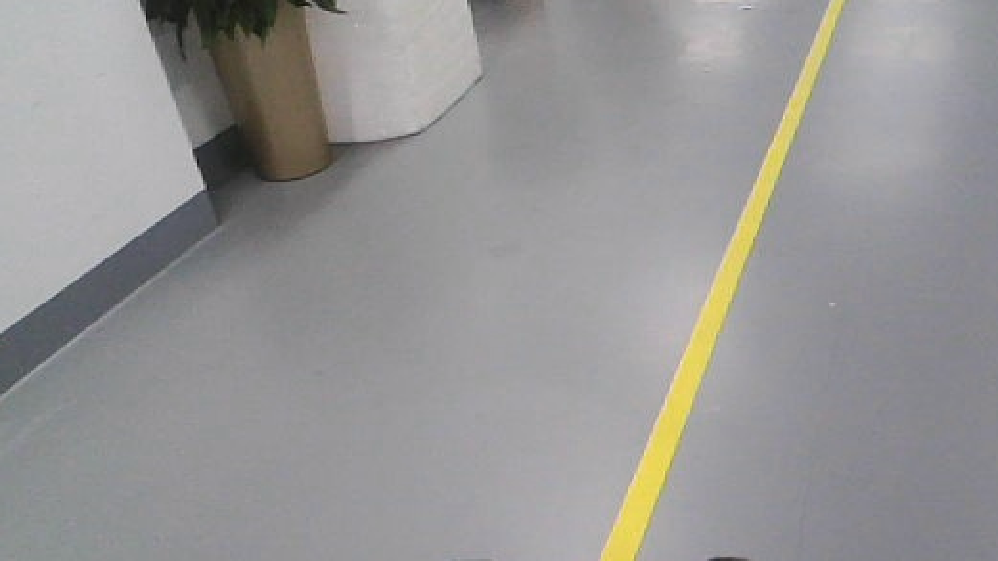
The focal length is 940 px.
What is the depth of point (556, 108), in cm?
318.4
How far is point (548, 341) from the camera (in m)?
2.025
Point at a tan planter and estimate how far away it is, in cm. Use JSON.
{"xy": [267, 75], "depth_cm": 269.5}
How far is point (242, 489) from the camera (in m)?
1.733
